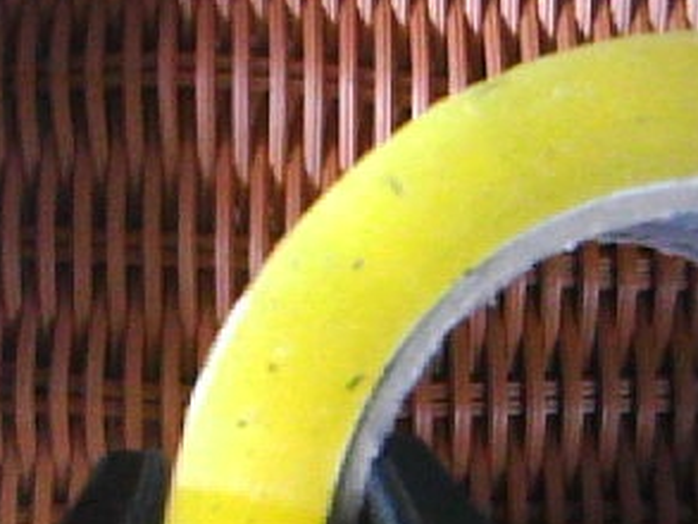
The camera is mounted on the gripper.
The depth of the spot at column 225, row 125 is 18 cm.
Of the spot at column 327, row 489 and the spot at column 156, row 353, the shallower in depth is the spot at column 327, row 489.
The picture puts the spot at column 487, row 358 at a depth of 18 cm.
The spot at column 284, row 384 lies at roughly 10 cm from the camera.
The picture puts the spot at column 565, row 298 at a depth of 18 cm.
